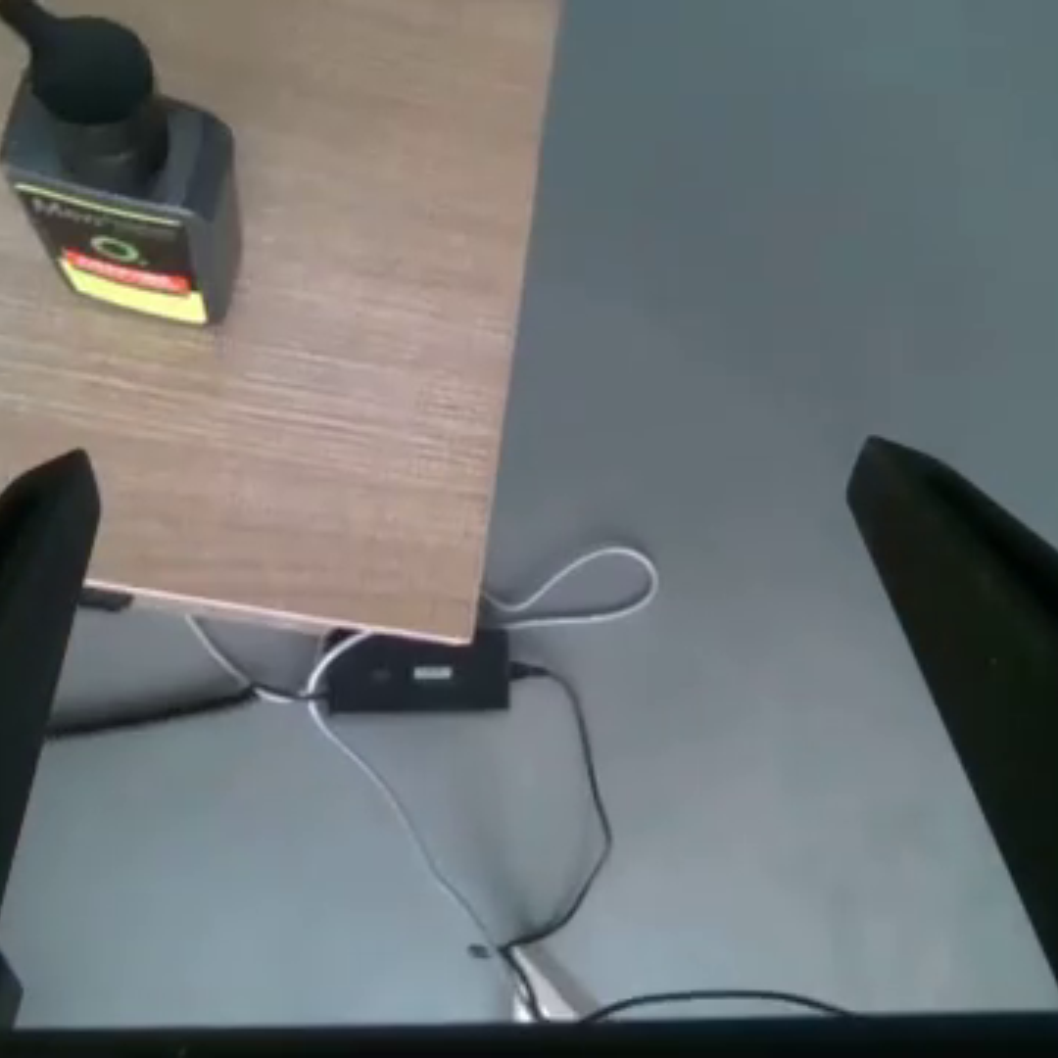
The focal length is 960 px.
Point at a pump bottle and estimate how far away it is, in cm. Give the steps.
Location: (119, 192)
Edge pixels: (4, 166), (233, 157)
Apparent span = √((233 − 4)² + (166 − 157)²) = 229 px
Physical span ≈ 6.6 cm
Depth = focal length × physical span ÷ apparent span = 960 × 6.6 ÷ 229 = 27.7 cm
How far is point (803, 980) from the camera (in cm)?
113.0
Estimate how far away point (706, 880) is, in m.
1.127
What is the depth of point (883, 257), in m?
1.219
